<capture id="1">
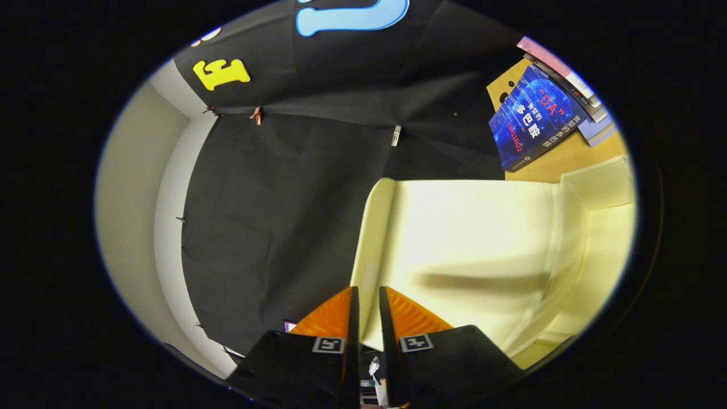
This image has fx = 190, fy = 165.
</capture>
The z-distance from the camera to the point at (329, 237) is 73.0 centimetres.
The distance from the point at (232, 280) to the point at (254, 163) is 69.8 centimetres.
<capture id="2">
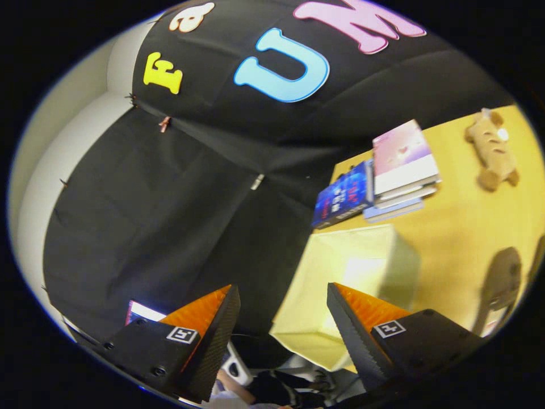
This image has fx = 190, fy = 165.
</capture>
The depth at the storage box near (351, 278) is 41.2 centimetres.
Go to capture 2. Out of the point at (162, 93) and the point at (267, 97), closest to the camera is the point at (267, 97).
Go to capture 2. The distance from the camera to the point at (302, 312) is 35.7 centimetres.
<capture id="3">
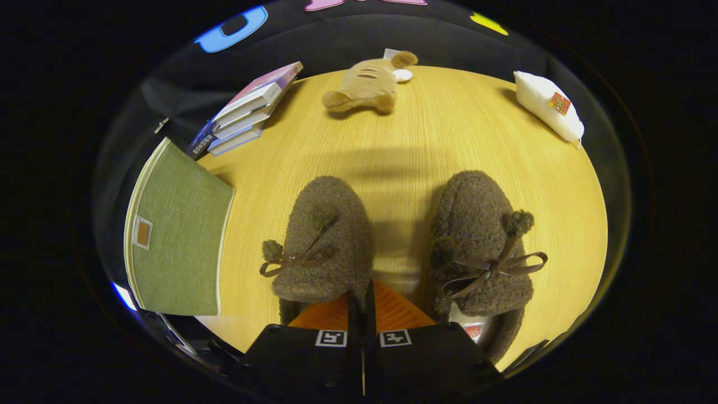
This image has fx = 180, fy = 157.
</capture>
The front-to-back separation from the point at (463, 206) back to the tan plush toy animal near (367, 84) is 9.9 centimetres.
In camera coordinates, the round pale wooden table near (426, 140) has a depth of 20.9 centimetres.
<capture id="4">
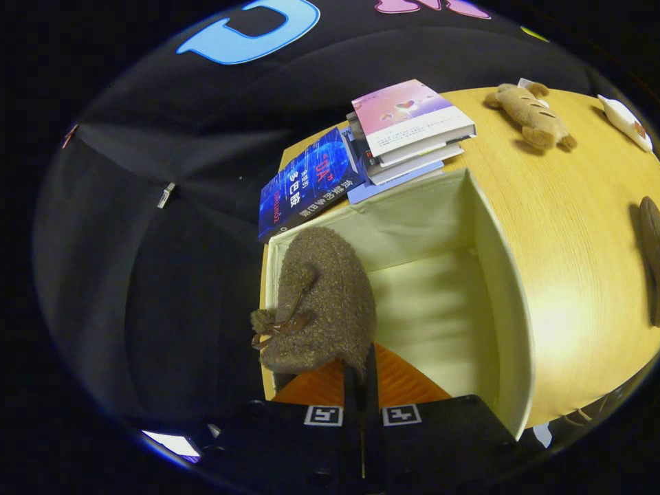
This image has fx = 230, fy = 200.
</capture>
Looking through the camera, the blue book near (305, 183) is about 40.4 centimetres away.
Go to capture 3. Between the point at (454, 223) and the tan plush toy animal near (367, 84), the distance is 25.9 centimetres.
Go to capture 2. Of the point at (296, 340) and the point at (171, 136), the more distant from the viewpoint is the point at (171, 136).
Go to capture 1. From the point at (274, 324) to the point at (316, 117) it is 121.8 centimetres.
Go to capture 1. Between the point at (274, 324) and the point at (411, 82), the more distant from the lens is the point at (274, 324).
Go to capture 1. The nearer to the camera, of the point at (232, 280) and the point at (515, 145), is the point at (515, 145).
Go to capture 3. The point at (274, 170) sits 26.3 centimetres from the camera.
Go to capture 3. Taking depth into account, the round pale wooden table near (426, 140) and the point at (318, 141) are 15.9 centimetres apart.
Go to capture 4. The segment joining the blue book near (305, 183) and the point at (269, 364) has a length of 35.8 centimetres.
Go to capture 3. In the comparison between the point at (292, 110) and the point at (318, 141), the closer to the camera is the point at (318, 141).
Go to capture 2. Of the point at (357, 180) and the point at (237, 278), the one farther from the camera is the point at (237, 278).
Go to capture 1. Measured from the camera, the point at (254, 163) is 78.7 centimetres away.
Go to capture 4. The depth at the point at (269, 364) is 12.1 centimetres.
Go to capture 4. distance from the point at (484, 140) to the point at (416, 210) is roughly 29.0 centimetres
